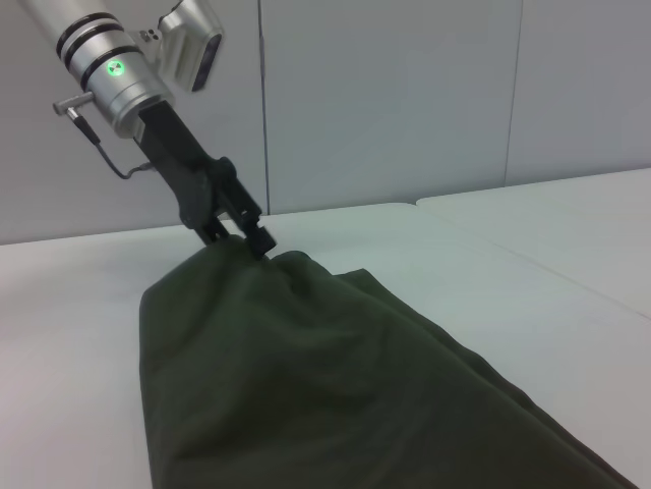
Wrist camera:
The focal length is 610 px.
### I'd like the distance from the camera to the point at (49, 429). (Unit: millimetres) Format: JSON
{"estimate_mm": 392}

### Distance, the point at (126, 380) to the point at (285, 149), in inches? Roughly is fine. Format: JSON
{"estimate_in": 18}

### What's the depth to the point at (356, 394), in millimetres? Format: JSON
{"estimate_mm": 408}

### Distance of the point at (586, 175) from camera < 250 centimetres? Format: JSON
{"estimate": true}

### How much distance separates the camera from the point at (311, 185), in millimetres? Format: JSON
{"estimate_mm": 853}

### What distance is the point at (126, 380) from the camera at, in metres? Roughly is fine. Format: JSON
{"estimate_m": 0.44}

